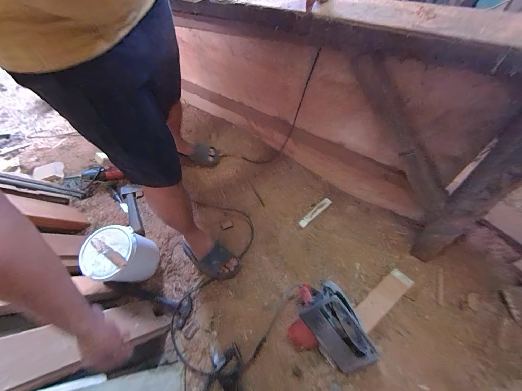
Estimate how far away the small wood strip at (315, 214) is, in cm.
103.4
